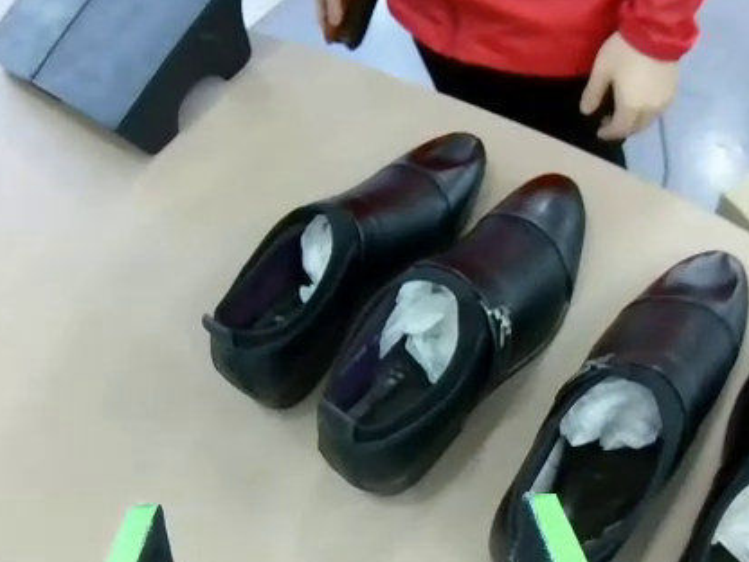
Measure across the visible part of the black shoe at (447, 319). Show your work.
True size ≈ 9.4 cm
Opposite edges: (401, 276), (509, 377)
Size in the image = √((509 − 401)² + (377 − 276)²) = 148 px
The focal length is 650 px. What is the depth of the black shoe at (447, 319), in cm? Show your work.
Depth = focal length × true size / size in the image = 650 × 9.4 / 148 = 41.3 cm
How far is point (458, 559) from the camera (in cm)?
39.4
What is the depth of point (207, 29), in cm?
60.5
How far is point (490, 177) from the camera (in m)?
0.525
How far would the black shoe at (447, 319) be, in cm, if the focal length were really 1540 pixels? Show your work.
Depth = focal length × true size / size in the image = 1540 × 9.4 / 148 = 97.8 cm
